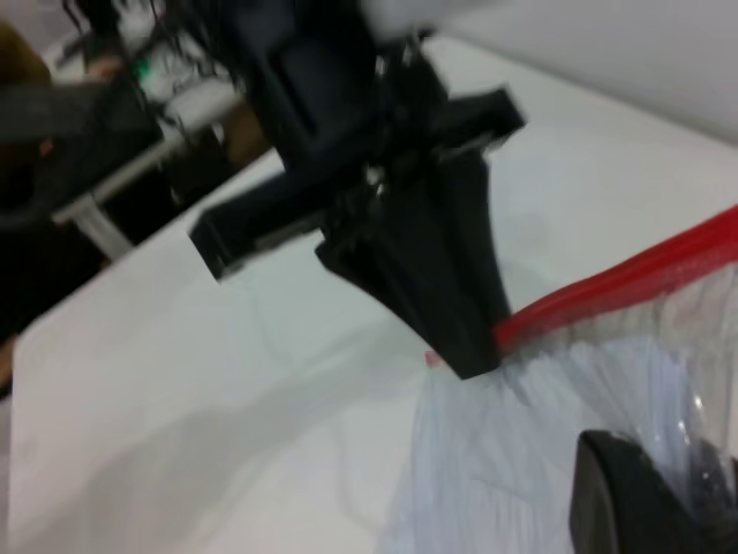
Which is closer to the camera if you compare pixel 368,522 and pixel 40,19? Pixel 368,522
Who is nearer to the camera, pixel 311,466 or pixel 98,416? Pixel 311,466
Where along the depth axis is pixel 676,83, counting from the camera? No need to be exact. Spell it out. Forty-nine centimetres
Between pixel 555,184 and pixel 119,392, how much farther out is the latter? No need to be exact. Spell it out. Ten centimetres
